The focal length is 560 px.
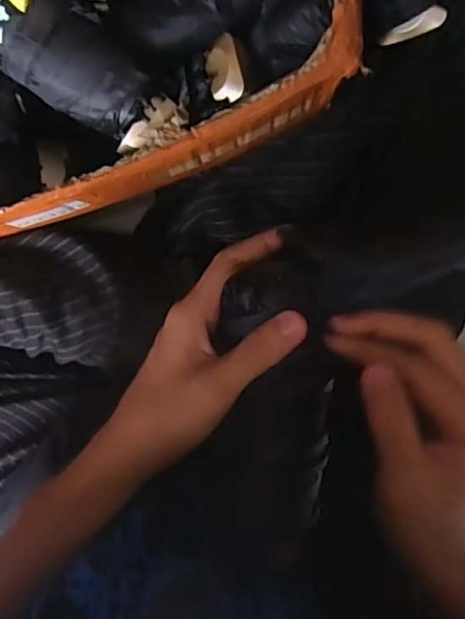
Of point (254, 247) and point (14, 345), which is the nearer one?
point (254, 247)

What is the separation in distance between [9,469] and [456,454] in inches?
13.84

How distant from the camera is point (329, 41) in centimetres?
36.7

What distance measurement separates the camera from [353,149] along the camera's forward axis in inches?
17.53

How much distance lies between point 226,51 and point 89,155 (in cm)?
15.1

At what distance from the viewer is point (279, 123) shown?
424mm

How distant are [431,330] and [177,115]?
21.7cm

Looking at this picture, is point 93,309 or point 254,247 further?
point 93,309

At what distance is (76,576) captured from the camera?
0.916ft

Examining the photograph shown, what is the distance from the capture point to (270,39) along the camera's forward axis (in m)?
0.390

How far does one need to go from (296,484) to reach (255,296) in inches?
4.17

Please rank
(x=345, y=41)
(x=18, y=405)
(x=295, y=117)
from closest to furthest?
(x=345, y=41) → (x=295, y=117) → (x=18, y=405)

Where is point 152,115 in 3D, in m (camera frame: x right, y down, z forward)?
(-0.055, -0.134, 0.380)

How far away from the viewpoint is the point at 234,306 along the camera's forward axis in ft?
0.996

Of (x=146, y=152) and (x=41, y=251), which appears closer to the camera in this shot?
(x=146, y=152)

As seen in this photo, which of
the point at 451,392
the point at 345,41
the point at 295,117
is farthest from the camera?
the point at 295,117

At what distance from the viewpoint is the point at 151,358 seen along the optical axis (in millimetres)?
304

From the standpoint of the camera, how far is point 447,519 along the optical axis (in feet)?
0.875

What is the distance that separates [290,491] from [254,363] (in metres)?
0.083

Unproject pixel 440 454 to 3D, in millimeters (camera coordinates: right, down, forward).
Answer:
(93, 65, 266)

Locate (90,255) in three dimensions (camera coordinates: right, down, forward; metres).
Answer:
(-0.118, -0.045, 0.458)

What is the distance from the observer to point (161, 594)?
0.266m

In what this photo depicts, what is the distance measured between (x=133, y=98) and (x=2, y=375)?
0.844ft
